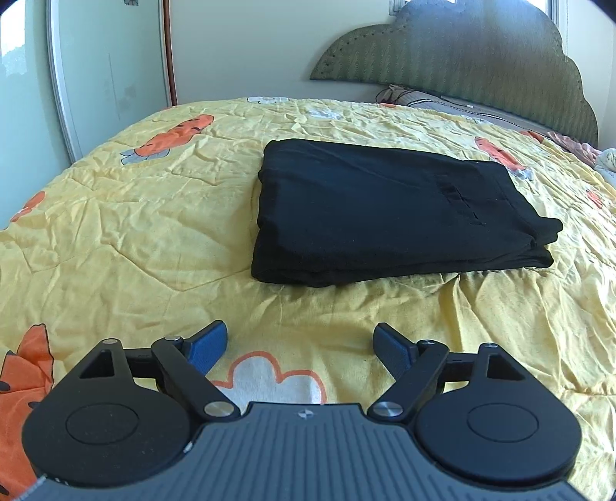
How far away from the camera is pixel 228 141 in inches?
15.03

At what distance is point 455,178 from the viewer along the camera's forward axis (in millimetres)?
263

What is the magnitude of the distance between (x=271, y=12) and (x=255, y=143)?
47.09 inches

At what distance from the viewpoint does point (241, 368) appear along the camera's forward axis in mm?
140

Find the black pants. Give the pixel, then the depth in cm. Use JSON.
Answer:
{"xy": [389, 210], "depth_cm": 21.1}

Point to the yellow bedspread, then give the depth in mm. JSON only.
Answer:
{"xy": [135, 231], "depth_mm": 222}

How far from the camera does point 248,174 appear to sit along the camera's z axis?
305 millimetres

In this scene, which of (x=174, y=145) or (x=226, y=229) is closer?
(x=226, y=229)

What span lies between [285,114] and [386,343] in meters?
0.501

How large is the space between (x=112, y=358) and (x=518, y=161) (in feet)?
2.089

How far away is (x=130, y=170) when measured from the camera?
1.038 feet

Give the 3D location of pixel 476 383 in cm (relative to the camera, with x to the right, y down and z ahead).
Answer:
(4.8, 3.5, 6.4)

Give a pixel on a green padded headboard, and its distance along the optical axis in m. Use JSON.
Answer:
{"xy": [462, 50], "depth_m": 1.002}

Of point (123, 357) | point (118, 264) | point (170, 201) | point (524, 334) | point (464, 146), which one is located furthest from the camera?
point (464, 146)

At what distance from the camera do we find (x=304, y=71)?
3.920 feet

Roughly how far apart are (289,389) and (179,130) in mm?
474

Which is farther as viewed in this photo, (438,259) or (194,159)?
(194,159)

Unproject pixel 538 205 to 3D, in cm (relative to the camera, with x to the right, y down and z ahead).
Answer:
(31.5, -7.1, 28.8)

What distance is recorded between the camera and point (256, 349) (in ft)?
0.490

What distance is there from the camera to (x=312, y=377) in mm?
139
